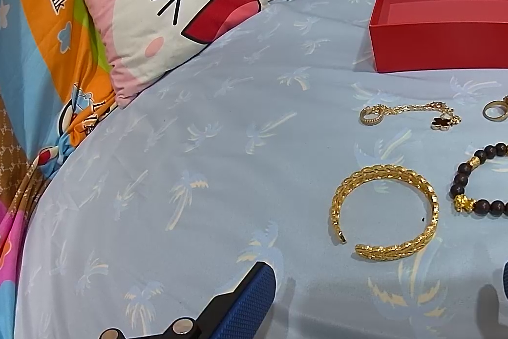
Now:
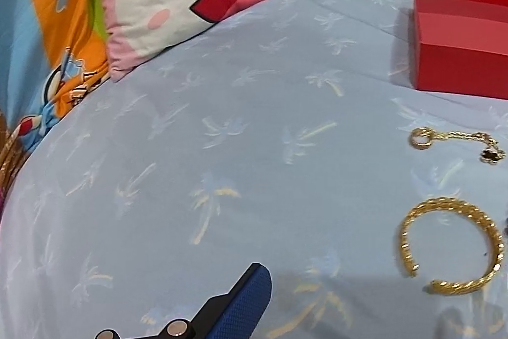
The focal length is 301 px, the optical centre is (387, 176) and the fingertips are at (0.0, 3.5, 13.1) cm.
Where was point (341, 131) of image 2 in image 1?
[299, 120]
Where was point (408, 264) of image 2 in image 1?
[338, 231]
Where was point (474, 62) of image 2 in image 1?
[426, 35]
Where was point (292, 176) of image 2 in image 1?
[252, 164]
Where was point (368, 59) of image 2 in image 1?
[337, 53]
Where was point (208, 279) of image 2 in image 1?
[178, 257]
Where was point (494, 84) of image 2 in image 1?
[455, 54]
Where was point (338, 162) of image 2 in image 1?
[291, 146]
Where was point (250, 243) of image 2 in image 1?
[212, 225]
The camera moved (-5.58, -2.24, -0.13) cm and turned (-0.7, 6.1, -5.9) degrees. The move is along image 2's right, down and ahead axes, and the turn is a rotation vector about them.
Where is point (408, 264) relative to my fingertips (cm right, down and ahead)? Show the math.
Same point in image 1: (338, 231)
Lens distortion: small
Corrected for the turn = (338, 231) rotated by (0.7, -6.1, 5.9) degrees = (299, 221)
Disparity in x = 299 − 408 = -109 px
Pixels from centre = 299 − 387 = -88 px
Depth = (focal length × move right − pixels from centre × move ahead) ÷ disparity = (301 × (-5.58) − (-88) × (-0.13)) ÷ (-109) = (-1679.58 − 11.44) ÷ (-109) = -1691.02 ÷ (-109) = 15.5 cm
Right of the camera ≈ 1.1 cm
Down from the camera ≈ 4.7 cm
From the fingertips = (right, down, depth) − fingertips = (1.1, 4.7, 15.5) − (0.0, 3.5, 13.1) = (1.1, 1.2, 2.4) cm
Would the fingertips close on that exact spot? no
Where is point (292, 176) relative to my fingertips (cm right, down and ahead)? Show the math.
Same point in image 1: (252, 164)
Lens distortion: too large to triangulate
Depth ≈ 19.4 cm
Right of the camera ≈ -6.3 cm
Down from the camera ≈ 0.0 cm
From the fingertips = (right, down, depth) − fingertips = (-6.3, 0.0, 19.4) − (0.0, 3.5, 13.1) = (-6.3, -3.5, 6.3) cm
Would the fingertips close on that exact spot? no
